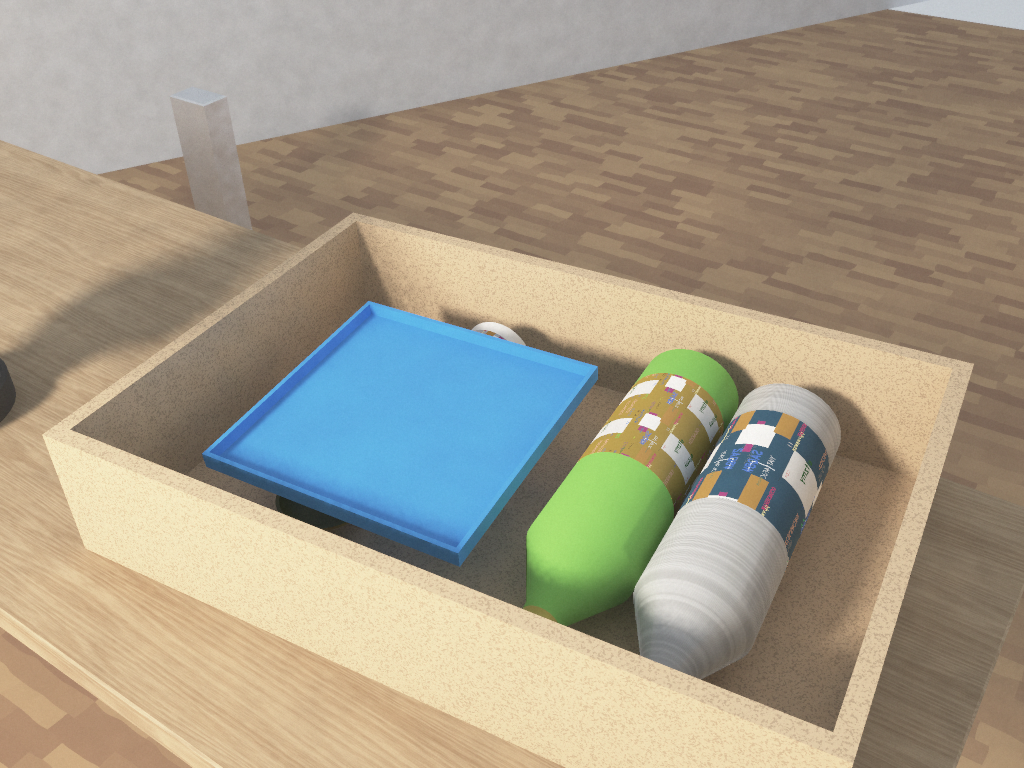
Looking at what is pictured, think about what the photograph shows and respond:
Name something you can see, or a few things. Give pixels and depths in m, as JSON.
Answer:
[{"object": "bottle", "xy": [627, 488], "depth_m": 0.754}]

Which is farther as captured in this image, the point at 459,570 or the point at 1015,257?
the point at 1015,257

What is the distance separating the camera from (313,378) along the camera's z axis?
0.897m

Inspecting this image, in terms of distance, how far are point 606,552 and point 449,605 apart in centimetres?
13.6

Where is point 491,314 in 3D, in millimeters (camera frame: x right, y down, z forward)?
(-20, -69, 1015)

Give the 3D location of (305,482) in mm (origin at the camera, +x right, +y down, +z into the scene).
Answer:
(-160, 76, 797)

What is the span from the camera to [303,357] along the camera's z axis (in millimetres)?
1017

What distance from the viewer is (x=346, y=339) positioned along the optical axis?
3.079ft

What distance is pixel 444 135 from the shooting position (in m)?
3.732

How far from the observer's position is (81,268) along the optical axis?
1.212 metres

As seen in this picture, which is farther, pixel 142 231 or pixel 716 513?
pixel 142 231

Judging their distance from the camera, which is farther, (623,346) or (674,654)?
(623,346)

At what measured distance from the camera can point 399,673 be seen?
0.707 meters

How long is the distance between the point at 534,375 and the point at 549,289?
0.115m

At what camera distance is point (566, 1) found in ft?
13.165

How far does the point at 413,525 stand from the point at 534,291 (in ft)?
0.999

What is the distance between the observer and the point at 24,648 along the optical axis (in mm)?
1882

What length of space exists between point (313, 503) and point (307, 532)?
95mm
